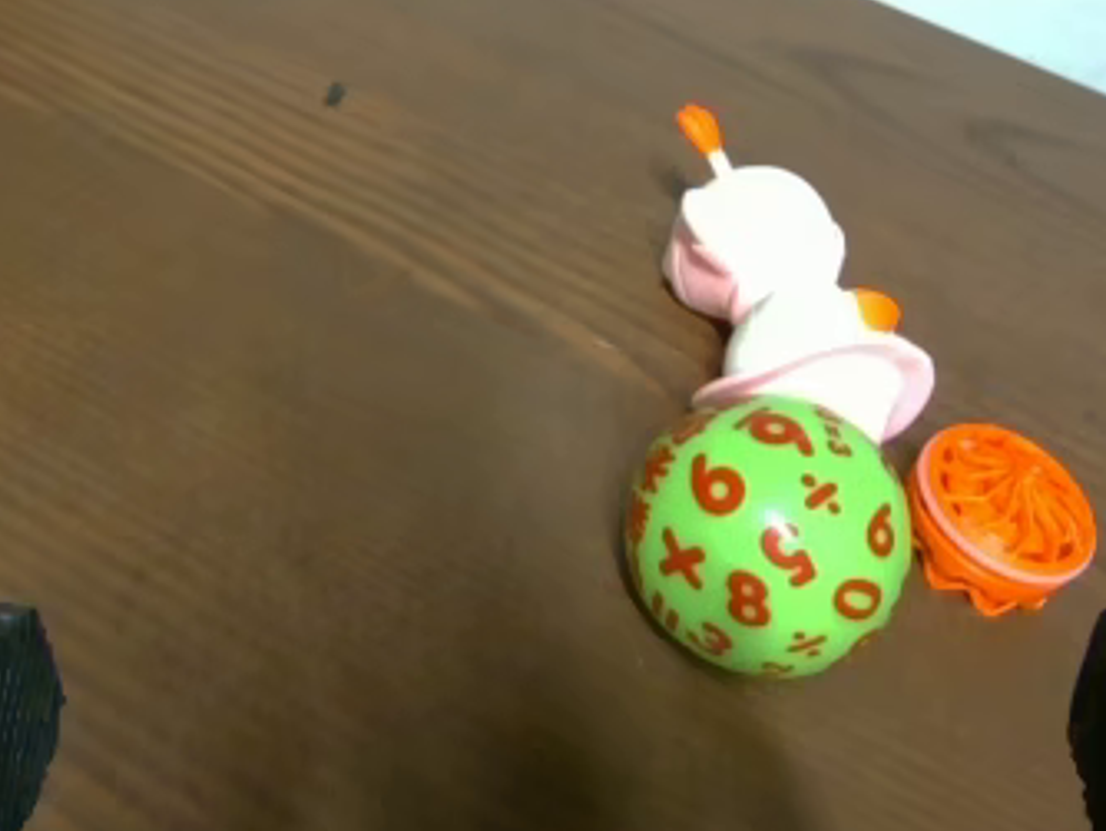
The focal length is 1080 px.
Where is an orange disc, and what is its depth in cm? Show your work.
Pixel: (1008, 528)
Edge pixels: (914, 475), (1081, 569)
Size in pixels = sqrt((1081 - 914)**2 + (569 - 475)**2) = 192 px
Real size ~ 4.9 cm
Depth = focal length * real size / size in pixels = 1080 * 4.9 / 192 = 27.6 cm
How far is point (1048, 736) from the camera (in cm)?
27.5
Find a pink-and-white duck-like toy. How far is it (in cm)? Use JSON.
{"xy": [756, 246], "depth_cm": 32.8}
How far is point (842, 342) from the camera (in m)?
0.295
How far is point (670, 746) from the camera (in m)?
0.248
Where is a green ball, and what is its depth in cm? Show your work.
Pixel: (763, 488)
Edge pixels: (627, 536), (908, 536)
Size in pixels = 908 - 627 = 281 px
Real size ~ 6.2 cm
Depth = focal length * real size / size in pixels = 1080 * 6.2 / 281 = 23.8 cm
